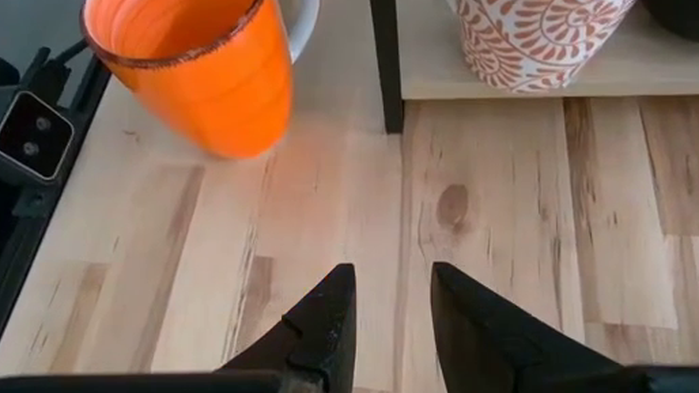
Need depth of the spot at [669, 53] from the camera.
231 mm
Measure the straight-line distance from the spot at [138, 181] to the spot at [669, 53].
319 mm
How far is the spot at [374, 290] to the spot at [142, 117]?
205 mm
